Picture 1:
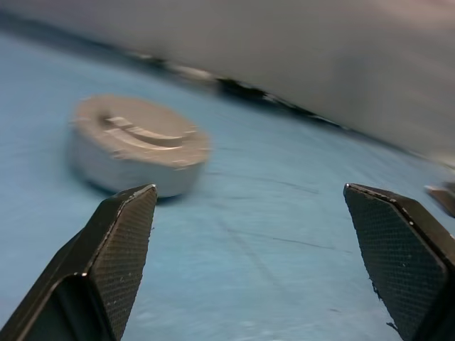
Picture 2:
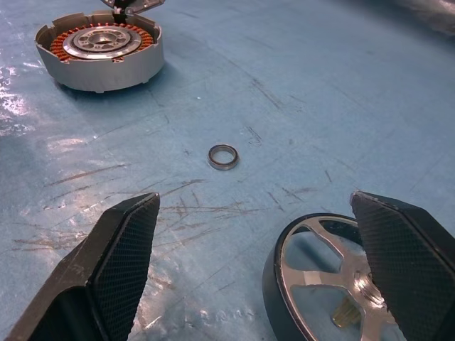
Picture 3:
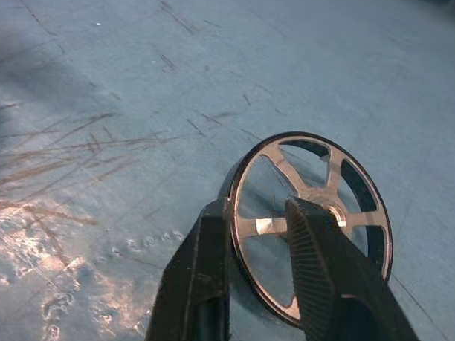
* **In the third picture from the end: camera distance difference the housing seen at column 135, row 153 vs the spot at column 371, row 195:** 9.1 cm
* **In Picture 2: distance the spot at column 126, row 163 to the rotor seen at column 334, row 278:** 13.5 cm
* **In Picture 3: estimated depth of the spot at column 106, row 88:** 17.4 cm
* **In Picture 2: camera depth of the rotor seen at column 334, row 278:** 11.1 cm
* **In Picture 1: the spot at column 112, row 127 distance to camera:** 18.6 cm
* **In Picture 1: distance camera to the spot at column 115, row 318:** 6.8 cm
